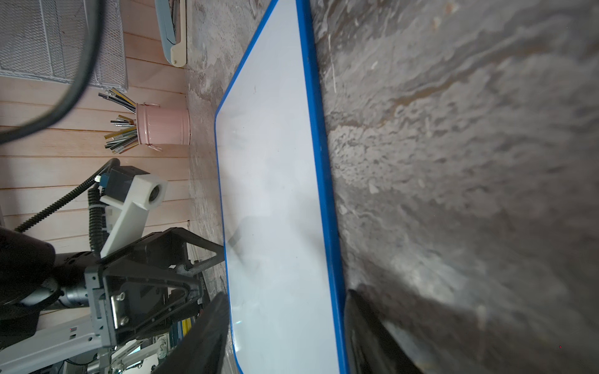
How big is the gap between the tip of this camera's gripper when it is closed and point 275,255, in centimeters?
6.0

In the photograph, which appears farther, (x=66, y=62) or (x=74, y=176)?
(x=74, y=176)

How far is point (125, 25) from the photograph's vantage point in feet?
1.73

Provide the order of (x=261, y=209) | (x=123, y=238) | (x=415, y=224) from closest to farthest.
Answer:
(x=415, y=224), (x=261, y=209), (x=123, y=238)

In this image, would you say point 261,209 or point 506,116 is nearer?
point 506,116

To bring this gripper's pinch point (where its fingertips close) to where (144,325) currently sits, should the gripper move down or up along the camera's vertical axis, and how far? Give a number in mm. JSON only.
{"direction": "down", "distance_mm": 67}

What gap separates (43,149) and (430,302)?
79.4cm

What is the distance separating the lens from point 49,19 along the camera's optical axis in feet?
1.35

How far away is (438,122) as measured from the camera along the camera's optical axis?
6.4 centimetres

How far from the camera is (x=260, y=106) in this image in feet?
0.53

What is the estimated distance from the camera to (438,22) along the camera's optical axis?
0.06m

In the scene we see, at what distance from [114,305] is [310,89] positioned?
21.9 cm

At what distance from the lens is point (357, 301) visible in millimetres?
85

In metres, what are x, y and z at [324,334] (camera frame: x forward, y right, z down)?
(0.114, 0.020, 0.077)

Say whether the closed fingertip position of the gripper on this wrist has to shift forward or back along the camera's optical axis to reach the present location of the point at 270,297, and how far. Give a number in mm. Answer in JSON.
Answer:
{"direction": "forward", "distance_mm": 72}

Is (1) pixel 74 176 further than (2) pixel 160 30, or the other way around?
(1) pixel 74 176

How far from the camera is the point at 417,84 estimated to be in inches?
2.68

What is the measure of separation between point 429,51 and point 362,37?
0.097 ft

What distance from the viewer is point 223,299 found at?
0.09 meters

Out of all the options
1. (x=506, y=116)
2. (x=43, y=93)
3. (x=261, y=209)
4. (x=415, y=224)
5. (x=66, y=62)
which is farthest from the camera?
(x=43, y=93)

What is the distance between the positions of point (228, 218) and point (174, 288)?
0.10 m

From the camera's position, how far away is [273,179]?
0.497 ft

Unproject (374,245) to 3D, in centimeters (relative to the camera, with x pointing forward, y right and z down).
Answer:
(8.6, 3.6, 2.3)

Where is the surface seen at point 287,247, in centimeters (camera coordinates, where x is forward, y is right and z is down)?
(14.0, 0.0, 3.9)

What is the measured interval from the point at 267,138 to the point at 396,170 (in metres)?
0.10

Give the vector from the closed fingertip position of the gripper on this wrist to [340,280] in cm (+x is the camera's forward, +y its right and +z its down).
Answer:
(0.8, 2.6, -0.6)
